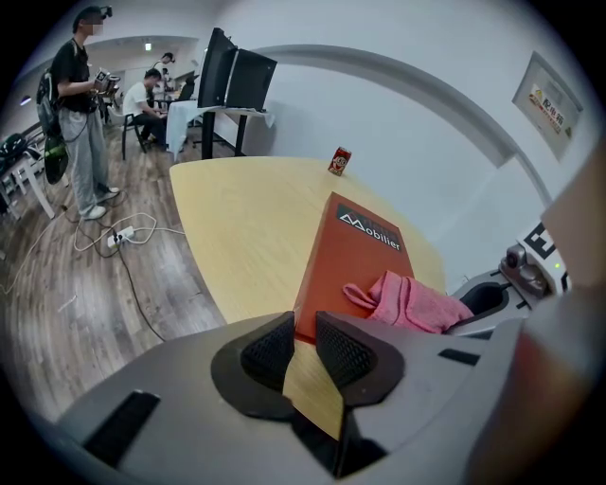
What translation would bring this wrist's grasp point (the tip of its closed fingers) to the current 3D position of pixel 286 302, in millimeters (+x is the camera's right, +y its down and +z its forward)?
(-26, 10, 33)

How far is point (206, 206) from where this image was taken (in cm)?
18.5

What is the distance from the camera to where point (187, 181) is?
0.669 ft

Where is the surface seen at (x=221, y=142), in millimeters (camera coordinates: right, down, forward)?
(-1457, -1773, 2022)

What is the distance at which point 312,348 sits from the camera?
120mm

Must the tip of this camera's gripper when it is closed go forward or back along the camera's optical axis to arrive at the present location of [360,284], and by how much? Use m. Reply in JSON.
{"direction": "forward", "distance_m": 0.038}

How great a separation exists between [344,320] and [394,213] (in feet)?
1.607

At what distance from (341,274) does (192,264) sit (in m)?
0.976

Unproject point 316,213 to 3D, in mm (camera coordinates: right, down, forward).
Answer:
(25, -55, 267)

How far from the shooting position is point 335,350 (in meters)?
0.077

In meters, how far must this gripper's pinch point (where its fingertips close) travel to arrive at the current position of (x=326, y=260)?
0.058

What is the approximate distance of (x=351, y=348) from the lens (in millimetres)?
63

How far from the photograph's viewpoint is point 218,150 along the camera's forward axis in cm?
181.6

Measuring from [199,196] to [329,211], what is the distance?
0.208 metres

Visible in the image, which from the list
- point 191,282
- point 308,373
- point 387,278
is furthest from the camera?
point 191,282

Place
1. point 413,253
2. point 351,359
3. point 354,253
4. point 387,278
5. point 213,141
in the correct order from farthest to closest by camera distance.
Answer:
point 213,141 > point 413,253 > point 354,253 > point 387,278 > point 351,359

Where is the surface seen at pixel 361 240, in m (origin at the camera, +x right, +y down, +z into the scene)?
(0.084, -0.003, 0.200)

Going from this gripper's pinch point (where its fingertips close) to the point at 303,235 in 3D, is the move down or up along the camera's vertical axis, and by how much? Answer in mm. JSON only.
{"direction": "up", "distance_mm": 64}

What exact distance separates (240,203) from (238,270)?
0.120m

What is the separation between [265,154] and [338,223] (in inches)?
68.15

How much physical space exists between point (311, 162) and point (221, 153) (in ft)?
6.838

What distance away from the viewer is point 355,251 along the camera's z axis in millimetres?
180

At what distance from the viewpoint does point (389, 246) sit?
0.719 feet

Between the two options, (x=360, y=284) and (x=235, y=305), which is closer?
(x=235, y=305)

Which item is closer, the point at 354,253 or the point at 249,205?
the point at 354,253

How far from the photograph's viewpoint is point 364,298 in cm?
13.3

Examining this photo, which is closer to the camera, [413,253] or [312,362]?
[312,362]
